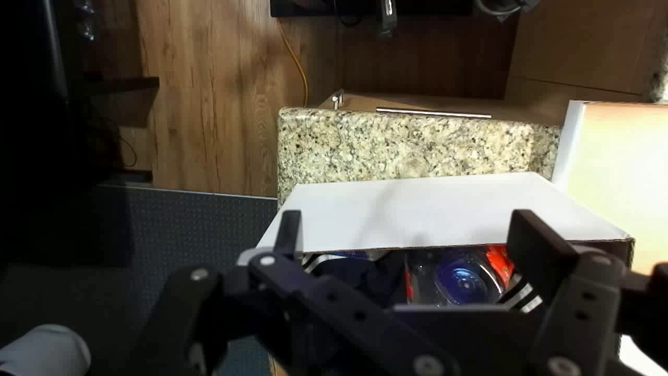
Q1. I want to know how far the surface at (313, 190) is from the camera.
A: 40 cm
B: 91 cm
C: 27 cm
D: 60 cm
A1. D: 60 cm

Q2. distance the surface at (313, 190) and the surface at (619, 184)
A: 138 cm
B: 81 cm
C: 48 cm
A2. C: 48 cm

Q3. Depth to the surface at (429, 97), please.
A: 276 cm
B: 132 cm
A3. B: 132 cm

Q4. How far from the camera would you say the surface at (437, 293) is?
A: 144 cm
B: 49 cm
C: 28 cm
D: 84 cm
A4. B: 49 cm

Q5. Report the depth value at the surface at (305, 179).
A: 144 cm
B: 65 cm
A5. B: 65 cm

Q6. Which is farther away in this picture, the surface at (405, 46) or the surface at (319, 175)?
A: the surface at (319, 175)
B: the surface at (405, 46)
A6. B: the surface at (405, 46)

